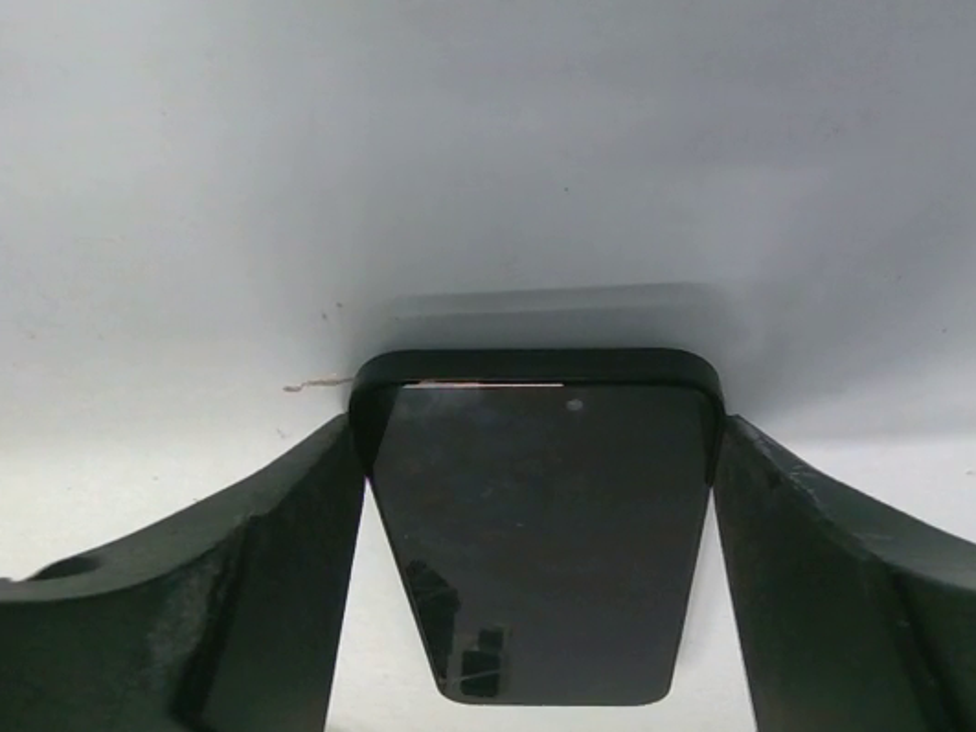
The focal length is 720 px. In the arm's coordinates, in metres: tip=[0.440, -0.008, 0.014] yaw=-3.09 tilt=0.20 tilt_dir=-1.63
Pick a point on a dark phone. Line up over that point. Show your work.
Dark phone: at (539, 479)
Going straight down, the gripper lands at: (539, 432)
Error right in the picture ≈ 0.000 m
Error up in the picture ≈ -0.006 m
Picture right, in the arm's axes = (cos(yaw), sin(yaw)) = (cos(-3.09), sin(-3.09)) = (-0.999, -0.052)
Picture up, in the arm's axes = (-sin(yaw), cos(yaw)) = (0.052, -0.999)
Move = error right × picture right + error up × picture up = 0.000 × (-0.999, -0.052) + (-0.006) × (0.052, -0.999) = (0.000, 0.006) m
Target = tip + move = (0.440, -0.008) + (0.000, 0.006) = (0.440, -0.002) m
Length of the move = √(0.000² + 0.006²) = 0.006 m
Already lined up (within 0.02 m)? 0.006 < 0.02, so yes
